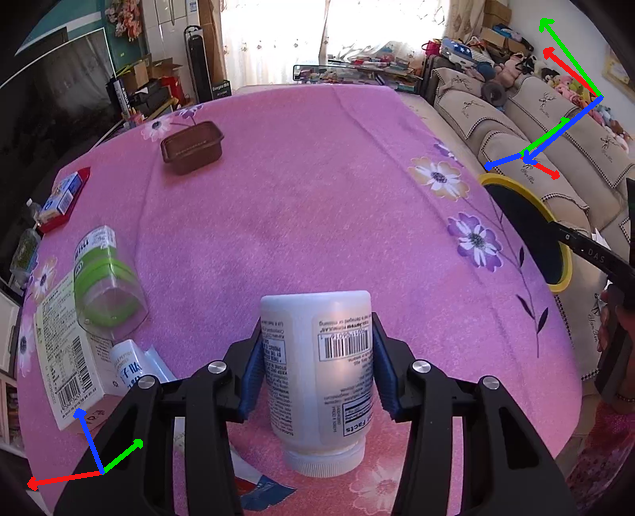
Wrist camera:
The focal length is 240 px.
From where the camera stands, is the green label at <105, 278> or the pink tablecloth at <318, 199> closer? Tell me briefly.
The green label, I think.

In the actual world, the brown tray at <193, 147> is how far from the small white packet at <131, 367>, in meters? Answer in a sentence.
It comes to 0.236 metres.

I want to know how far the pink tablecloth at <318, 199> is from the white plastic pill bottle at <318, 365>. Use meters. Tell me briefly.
Somewhere around 0.154 metres.

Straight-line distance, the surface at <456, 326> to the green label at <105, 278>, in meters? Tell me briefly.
Just about 0.233 metres.

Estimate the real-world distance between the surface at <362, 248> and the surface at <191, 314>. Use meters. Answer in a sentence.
That's roughly 0.131 metres.

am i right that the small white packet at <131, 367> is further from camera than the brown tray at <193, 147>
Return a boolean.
False

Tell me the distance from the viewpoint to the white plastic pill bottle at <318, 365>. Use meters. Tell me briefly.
Looks like 0.081 metres.

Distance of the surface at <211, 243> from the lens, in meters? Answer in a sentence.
Its depth is about 0.178 metres.

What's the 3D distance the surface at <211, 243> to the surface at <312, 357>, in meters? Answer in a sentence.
It comes to 0.134 metres.

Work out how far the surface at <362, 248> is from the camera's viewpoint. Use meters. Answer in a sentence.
That's 0.179 metres.

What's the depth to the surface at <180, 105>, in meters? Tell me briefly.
1.559 metres from the camera.

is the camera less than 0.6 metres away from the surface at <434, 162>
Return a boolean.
True

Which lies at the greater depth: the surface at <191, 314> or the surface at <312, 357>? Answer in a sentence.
That's the surface at <191, 314>.

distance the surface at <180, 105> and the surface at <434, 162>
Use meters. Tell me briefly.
approx 2.223 metres

